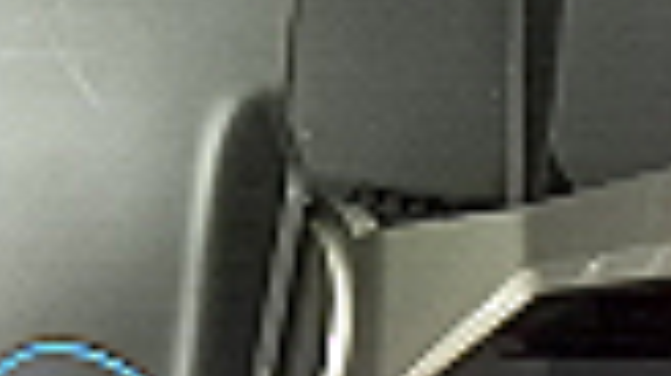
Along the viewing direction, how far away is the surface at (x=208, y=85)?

about 39.0 centimetres

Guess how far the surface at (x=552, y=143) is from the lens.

about 49.9 centimetres

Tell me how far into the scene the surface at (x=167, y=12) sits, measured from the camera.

about 38.4 centimetres

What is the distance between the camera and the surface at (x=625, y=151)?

about 52.9 centimetres

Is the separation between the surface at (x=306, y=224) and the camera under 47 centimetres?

yes

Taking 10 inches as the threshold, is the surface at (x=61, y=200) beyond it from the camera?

yes

